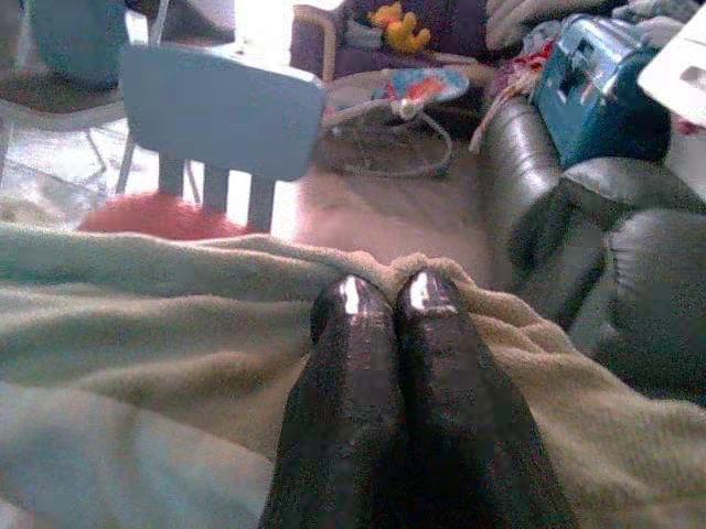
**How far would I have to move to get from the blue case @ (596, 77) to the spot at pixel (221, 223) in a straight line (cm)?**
81.3 cm

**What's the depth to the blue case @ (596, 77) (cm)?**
92.4 cm

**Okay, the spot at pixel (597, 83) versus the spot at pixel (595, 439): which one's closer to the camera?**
The spot at pixel (595, 439)

